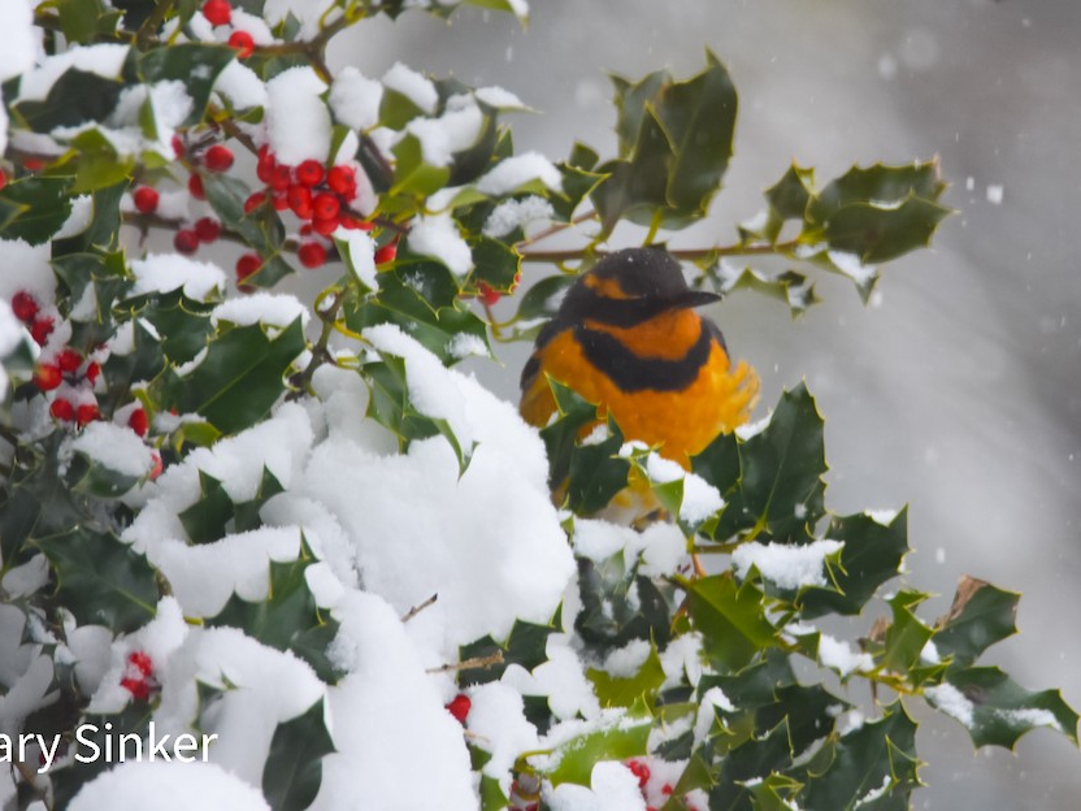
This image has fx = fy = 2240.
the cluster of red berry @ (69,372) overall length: 6.3 cm
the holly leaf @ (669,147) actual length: 6.5 cm
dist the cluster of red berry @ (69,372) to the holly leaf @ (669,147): 20.3 cm
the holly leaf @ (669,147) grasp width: 3.8 cm
